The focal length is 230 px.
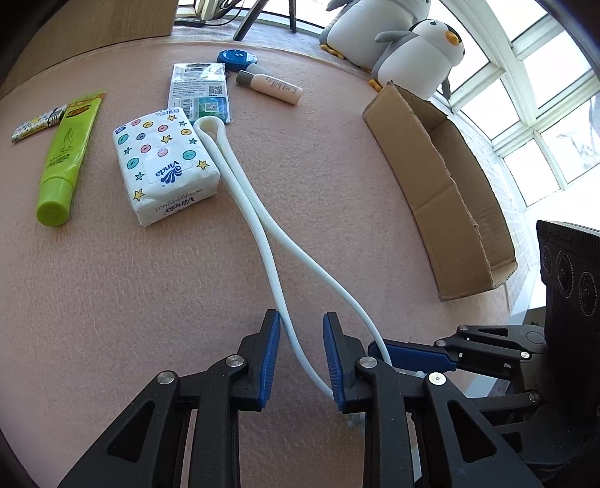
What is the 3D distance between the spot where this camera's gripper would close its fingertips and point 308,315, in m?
0.01

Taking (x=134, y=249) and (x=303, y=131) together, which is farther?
(x=303, y=131)

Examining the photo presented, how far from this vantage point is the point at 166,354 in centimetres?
10.2

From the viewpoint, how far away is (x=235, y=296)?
0.13 m

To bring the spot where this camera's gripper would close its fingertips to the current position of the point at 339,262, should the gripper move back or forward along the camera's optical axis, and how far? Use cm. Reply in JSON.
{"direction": "forward", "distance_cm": 3.6}

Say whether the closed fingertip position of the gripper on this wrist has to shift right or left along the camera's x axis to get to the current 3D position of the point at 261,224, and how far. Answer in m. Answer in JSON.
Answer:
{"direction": "left", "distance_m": 0.023}

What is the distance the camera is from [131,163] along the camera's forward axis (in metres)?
0.10

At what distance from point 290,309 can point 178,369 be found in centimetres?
7.7

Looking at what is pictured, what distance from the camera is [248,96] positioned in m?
0.19

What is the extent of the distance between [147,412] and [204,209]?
0.12 metres

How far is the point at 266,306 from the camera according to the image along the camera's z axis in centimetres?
13.5

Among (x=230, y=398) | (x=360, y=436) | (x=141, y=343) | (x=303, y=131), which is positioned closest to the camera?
(x=230, y=398)

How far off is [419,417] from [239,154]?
0.19m

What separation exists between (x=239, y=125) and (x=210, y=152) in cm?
6.6

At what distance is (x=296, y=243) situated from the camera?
0.16m

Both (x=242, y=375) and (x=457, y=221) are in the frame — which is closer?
(x=242, y=375)

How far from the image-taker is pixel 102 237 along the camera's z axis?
0.10 meters

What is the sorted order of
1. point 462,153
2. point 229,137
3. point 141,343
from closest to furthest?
point 141,343
point 229,137
point 462,153

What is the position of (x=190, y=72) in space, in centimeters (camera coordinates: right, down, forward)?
(-11.3, -18.6, 15.9)

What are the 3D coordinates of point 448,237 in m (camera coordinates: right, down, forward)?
(0.141, -0.018, 0.189)

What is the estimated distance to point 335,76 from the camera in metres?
0.28

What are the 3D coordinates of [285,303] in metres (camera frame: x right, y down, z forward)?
(-0.009, 0.027, 0.130)

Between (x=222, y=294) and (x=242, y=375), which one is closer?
(x=242, y=375)

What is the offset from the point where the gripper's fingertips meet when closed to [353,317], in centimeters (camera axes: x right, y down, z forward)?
(3.8, 0.9, 2.7)

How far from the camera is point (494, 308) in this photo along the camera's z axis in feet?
0.88

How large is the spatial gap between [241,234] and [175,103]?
13.7 cm

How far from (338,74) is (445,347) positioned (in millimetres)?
400
